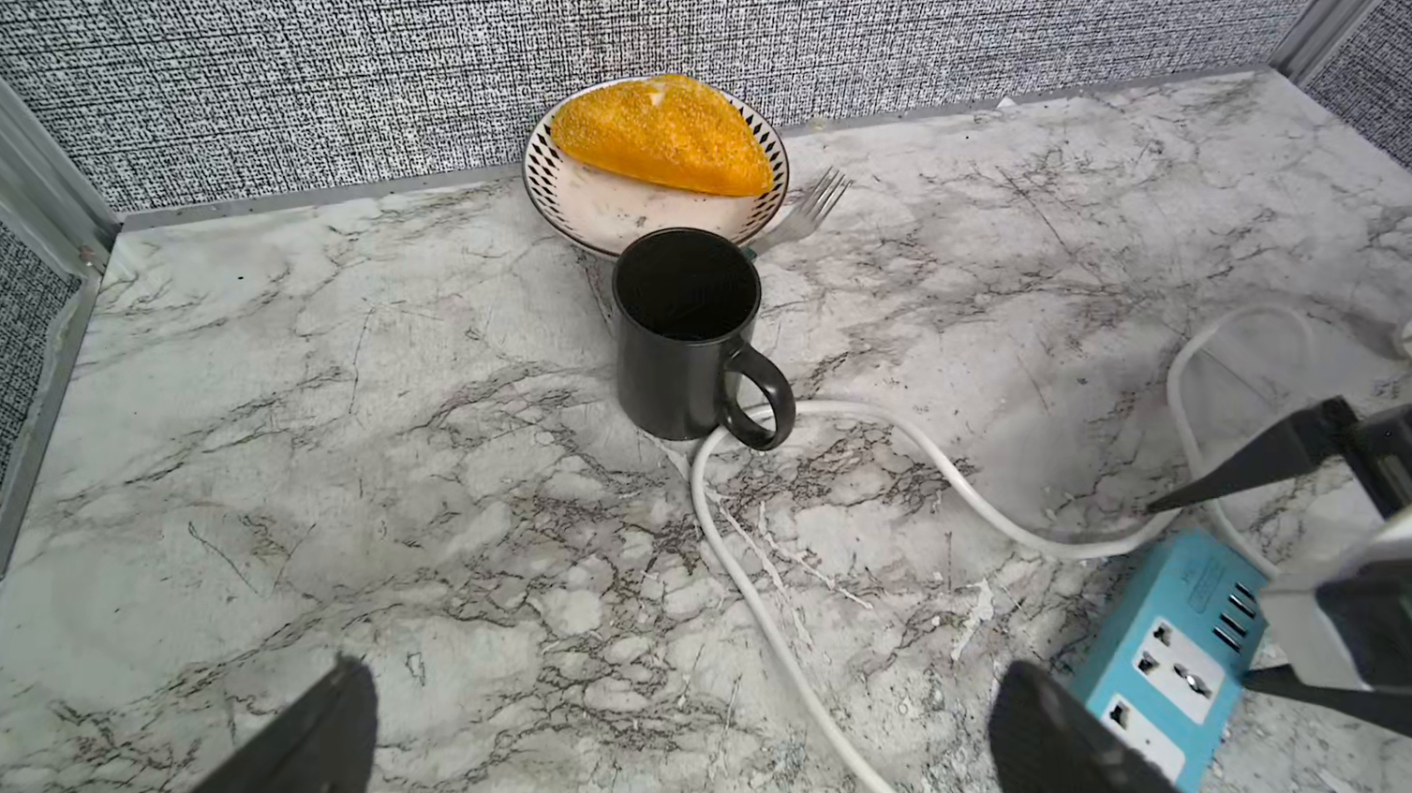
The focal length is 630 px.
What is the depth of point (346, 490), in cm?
36.2
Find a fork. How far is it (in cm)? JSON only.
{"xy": [809, 214], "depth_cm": 51.0}
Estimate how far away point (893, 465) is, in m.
0.387
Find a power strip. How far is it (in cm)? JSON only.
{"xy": [1158, 682], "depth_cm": 29.1}
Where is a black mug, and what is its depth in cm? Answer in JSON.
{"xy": [683, 281], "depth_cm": 37.5}
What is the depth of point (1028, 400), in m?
0.419
